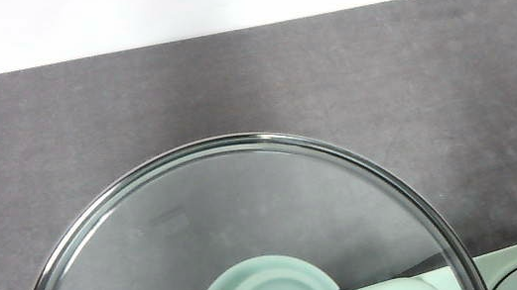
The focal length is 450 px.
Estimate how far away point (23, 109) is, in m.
0.442
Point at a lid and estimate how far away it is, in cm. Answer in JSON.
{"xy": [135, 267], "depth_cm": 38.4}
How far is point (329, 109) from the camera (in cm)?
46.8
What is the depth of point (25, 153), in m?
0.425
